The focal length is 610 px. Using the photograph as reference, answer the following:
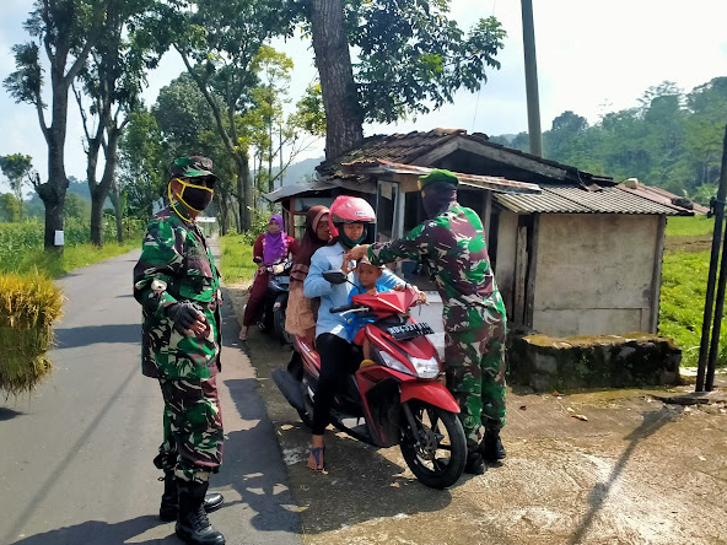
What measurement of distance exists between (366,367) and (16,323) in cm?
289

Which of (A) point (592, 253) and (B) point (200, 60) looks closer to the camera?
(A) point (592, 253)

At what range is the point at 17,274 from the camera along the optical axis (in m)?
5.11

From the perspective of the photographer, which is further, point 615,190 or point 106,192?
point 106,192

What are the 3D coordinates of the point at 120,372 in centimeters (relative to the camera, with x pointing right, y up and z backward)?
(-261, -108, -657)

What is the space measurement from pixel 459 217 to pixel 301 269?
136 cm

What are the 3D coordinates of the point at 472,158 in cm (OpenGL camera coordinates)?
(148, 155, -836)

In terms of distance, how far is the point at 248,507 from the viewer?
11.6 ft

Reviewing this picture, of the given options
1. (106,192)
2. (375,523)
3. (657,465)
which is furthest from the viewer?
(106,192)

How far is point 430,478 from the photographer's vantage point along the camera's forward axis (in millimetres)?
3754

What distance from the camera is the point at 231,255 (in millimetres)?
23650

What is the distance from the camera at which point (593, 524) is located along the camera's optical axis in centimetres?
331

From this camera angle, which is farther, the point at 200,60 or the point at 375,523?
the point at 200,60

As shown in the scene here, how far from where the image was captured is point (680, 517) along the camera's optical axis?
3.41 meters

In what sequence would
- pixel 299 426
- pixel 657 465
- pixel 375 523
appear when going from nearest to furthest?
pixel 375 523
pixel 657 465
pixel 299 426

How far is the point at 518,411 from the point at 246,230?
30.4 metres

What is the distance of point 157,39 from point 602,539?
21586mm

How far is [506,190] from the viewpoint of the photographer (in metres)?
5.72

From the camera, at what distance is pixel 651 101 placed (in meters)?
75.5

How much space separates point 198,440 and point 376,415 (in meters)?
1.27

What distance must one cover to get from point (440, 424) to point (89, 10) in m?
18.2

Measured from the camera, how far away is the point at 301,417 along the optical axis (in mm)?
4742

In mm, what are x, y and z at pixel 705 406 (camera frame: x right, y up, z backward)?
(2956, -1163, -5312)
